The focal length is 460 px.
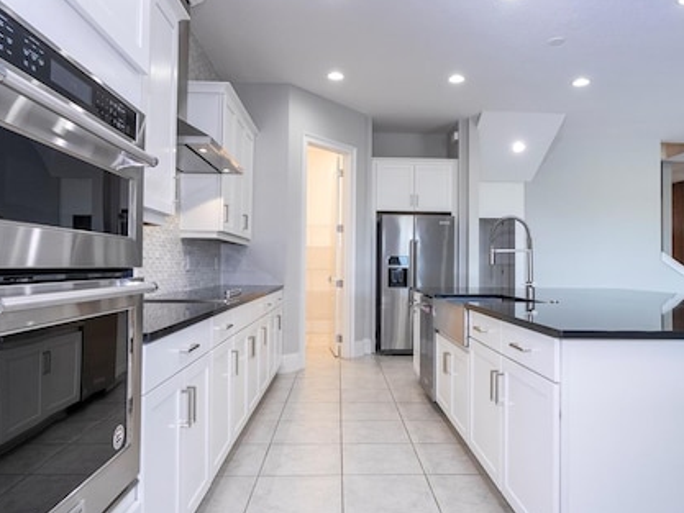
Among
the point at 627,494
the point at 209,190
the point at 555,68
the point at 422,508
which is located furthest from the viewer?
the point at 555,68

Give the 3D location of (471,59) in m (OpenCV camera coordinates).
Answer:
(1.14, -1.74, 4.05)

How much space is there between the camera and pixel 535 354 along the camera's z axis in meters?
1.64

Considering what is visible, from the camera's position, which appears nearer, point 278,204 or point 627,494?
point 627,494

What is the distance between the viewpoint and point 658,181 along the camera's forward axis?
652cm

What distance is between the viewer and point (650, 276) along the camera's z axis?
6.53 m

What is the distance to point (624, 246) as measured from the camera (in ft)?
21.4

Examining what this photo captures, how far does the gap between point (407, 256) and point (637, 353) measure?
4.06 m

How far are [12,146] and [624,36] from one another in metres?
4.23

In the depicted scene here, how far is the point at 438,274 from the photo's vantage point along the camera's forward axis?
5.58m

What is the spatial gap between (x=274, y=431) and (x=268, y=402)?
2.11 feet

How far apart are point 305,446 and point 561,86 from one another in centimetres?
418

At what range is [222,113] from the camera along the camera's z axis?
3172mm

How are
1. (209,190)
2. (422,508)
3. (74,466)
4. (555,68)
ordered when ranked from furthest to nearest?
(555,68) → (209,190) → (422,508) → (74,466)

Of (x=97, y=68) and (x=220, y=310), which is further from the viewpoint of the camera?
(x=220, y=310)

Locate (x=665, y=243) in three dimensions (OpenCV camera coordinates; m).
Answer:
(5.61, -0.23, 7.99)

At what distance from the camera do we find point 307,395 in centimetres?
376

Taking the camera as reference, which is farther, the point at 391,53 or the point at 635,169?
the point at 635,169

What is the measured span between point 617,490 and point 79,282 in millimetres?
1666

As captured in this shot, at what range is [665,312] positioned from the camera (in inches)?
78.1

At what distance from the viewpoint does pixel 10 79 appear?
62 cm

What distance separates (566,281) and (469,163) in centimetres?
245

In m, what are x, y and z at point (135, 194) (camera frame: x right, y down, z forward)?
(-0.52, -0.16, 1.16)
